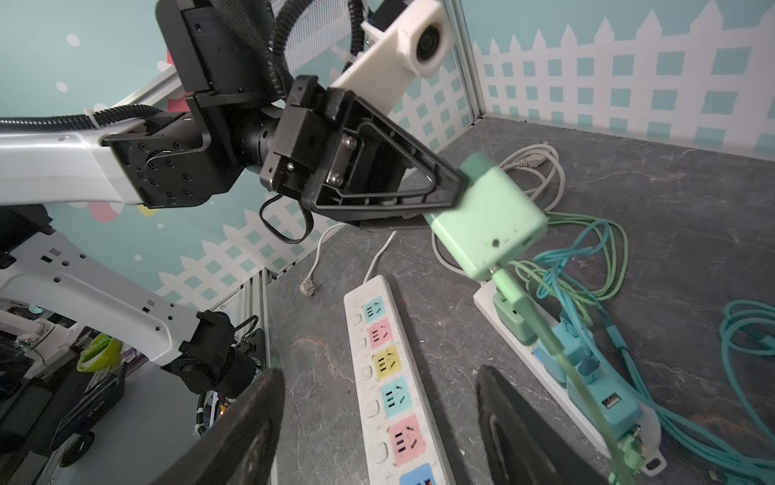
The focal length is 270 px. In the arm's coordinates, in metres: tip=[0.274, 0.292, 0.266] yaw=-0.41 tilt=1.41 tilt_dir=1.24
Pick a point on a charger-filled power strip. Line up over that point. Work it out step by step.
Charger-filled power strip: pixel (541, 369)
Spot straight below the gripper: below the picture
Offset right in the picture ≈ 0.073 m
Offset up in the picture ≈ 0.091 m
Picture right, in the arm's axes = (cos(yaw), sin(yaw)) = (cos(-0.41), sin(-0.41)) = (0.917, -0.399)
Picture up, in the arm's axes = (-sin(yaw), cos(yaw)) = (0.399, 0.917)
Move = offset right × picture right + offset up × picture up = 0.073 × (0.917, -0.399) + 0.091 × (0.399, 0.917) = (0.103, 0.054) m
New position = tip + move = (0.274, 0.292) + (0.103, 0.054) = (0.377, 0.346) m
Distance to move = √(0.103² + 0.054²) = 0.116 m
Lined up before the move (within 0.02 m)? 0.116 ≥ 0.02, so no
